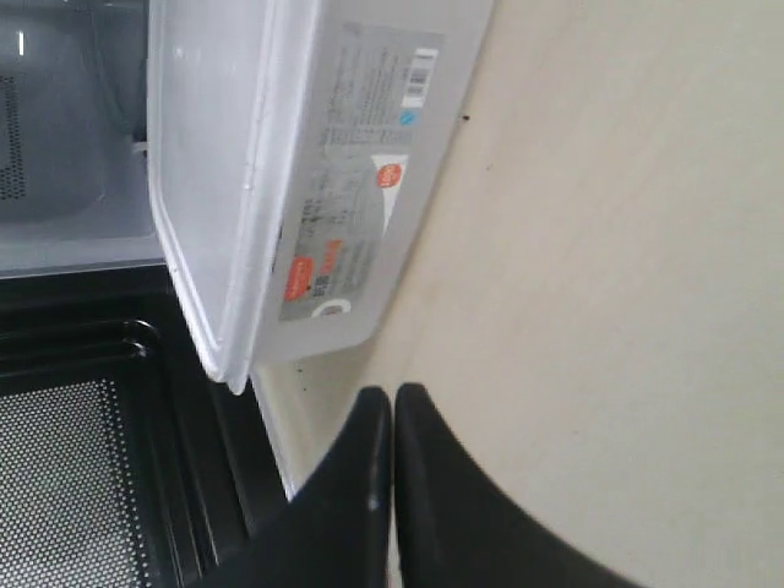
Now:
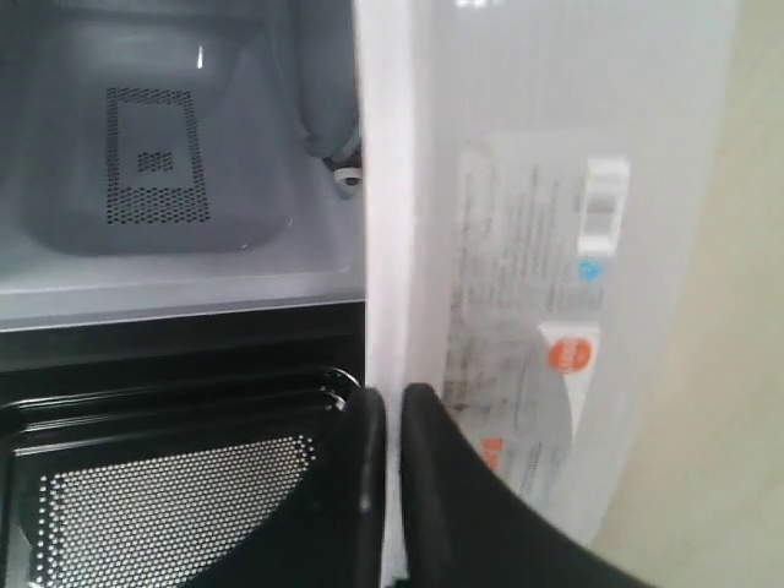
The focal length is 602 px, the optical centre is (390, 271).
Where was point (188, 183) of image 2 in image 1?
[4, 163]
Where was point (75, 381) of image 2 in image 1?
out of view
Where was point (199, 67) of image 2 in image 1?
[21, 54]
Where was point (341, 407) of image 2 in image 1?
[143, 353]
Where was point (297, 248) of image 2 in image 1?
[105, 217]
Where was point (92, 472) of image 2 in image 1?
out of view
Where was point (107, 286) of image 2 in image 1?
out of view
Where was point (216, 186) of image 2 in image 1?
[33, 165]
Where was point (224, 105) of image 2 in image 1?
[46, 90]
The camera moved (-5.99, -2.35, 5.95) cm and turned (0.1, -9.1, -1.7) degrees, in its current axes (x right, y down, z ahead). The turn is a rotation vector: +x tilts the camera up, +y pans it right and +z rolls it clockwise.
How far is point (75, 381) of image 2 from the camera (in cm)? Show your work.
Same point in image 1: out of view, so can't triangulate
Estimated depth ~ 26.4 cm
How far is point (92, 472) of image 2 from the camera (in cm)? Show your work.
Same point in image 1: out of view, so can't triangulate
Estimated depth ~ 25.7 cm
